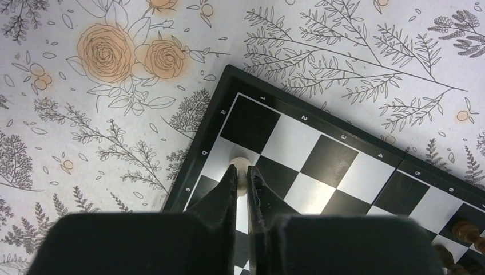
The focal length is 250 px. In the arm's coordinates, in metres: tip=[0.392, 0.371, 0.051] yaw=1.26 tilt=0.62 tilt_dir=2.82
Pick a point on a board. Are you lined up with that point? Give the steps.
Board: pixel (337, 173)
Spot straight below the gripper: (243, 156)
Offset right in the picture ≈ 0.068 m
Offset up in the picture ≈ -0.014 m
Picture right, in the arm's axes = (cos(yaw), sin(yaw)) = (cos(1.26), sin(1.26)) = (0.306, 0.952)
Picture up, in the arm's axes = (-sin(yaw), cos(yaw)) = (-0.952, 0.306)
Move = offset right * picture right + offset up * picture up = 0.068 * (0.306, 0.952) + (-0.014) * (-0.952, 0.306) = (0.034, 0.060) m
Goal = tip + move = (0.392, 0.371) + (0.034, 0.060) = (0.426, 0.431) m
Distance to move = sqrt(0.034^2 + 0.060^2) = 0.069 m
Lined up (within 0.02 m)? 0.069 >= 0.02, so no
